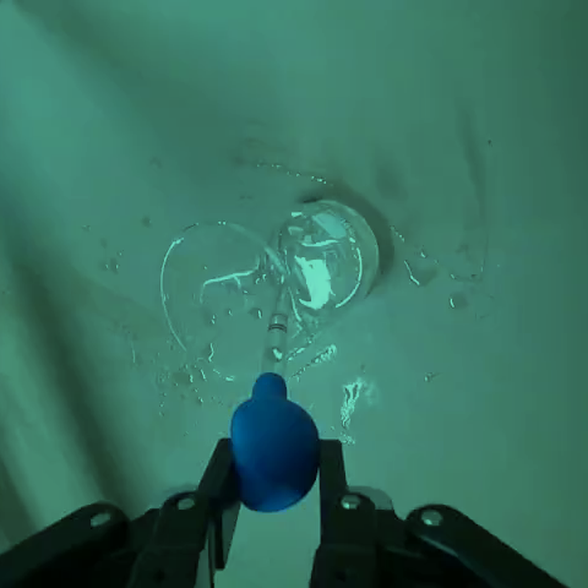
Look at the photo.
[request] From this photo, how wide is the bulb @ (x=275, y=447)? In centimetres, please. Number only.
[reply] 2.6
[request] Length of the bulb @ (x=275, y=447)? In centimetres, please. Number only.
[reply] 4.6
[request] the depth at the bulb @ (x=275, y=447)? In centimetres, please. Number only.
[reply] 13.5
